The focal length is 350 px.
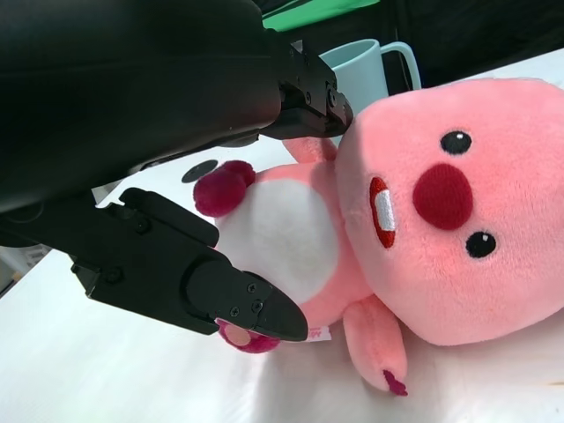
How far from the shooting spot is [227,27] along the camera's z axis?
0.077 m

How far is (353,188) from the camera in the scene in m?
0.136

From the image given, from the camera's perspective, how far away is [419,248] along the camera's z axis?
0.398ft

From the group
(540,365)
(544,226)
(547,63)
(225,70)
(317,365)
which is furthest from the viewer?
(547,63)

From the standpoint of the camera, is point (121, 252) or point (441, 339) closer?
point (121, 252)

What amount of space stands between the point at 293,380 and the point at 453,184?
12.2 cm

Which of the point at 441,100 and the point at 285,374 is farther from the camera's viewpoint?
the point at 285,374

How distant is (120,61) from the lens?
6.0cm

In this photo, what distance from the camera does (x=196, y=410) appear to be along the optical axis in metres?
0.179

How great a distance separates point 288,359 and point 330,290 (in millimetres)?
61

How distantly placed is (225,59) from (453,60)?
0.770 metres

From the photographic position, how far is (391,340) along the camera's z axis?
14.6 centimetres

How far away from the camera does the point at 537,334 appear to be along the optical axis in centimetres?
15.1

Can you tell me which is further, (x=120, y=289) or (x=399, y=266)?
(x=399, y=266)

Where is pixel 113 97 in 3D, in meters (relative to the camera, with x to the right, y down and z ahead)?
(-0.030, -0.020, 0.060)

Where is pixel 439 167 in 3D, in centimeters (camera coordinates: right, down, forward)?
(5.3, -1.5, 12.0)

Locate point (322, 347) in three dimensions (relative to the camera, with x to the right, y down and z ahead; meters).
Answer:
(0.018, 0.072, 0.184)

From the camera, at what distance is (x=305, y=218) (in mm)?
141

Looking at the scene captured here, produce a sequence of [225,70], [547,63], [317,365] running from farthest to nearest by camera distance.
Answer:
[547,63]
[317,365]
[225,70]

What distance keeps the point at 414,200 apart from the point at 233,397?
13.5 cm

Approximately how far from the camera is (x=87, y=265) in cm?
8.0
